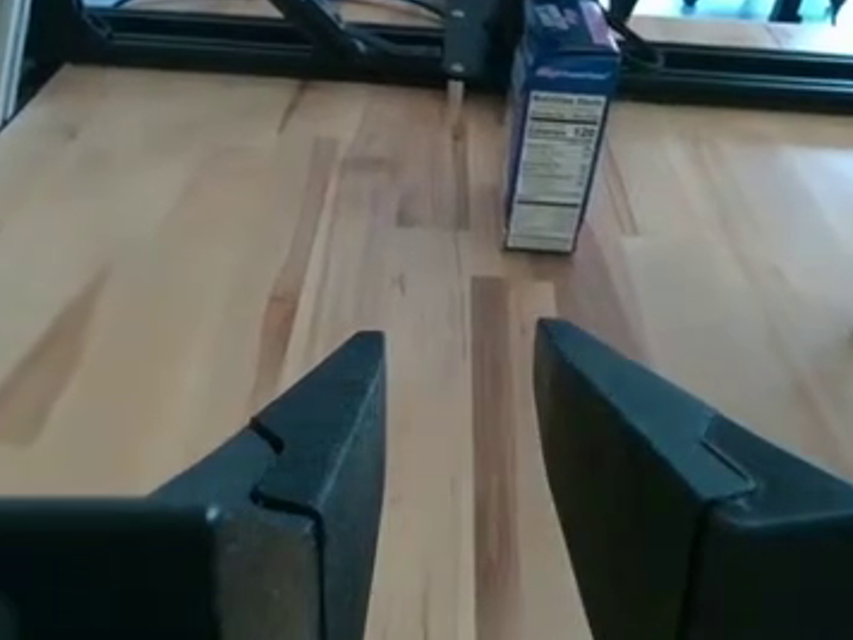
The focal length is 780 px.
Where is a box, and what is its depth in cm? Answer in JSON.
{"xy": [566, 49], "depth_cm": 36.8}
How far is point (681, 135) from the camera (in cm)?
55.6
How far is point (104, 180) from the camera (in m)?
0.476
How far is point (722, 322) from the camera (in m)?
0.398
